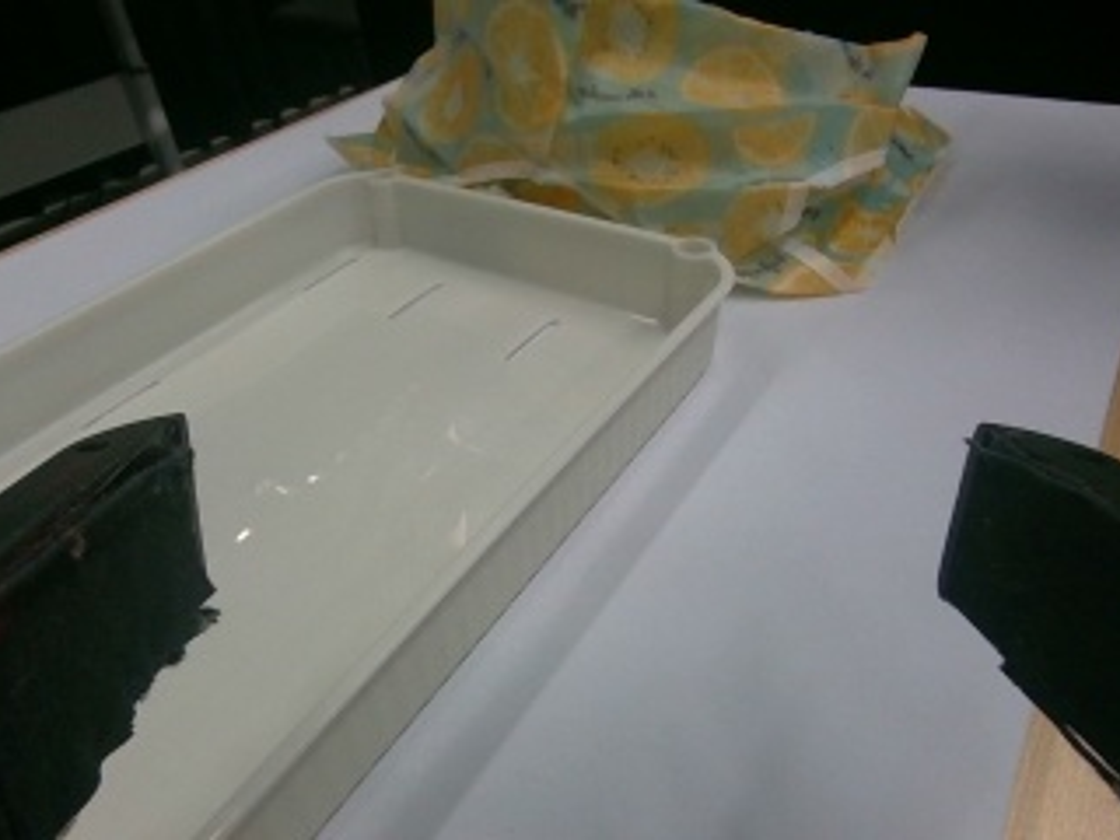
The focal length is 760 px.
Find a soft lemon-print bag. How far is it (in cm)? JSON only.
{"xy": [663, 113], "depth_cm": 30.4}
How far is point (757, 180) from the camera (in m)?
0.310
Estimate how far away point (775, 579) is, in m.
0.216
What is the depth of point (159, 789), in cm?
18.2
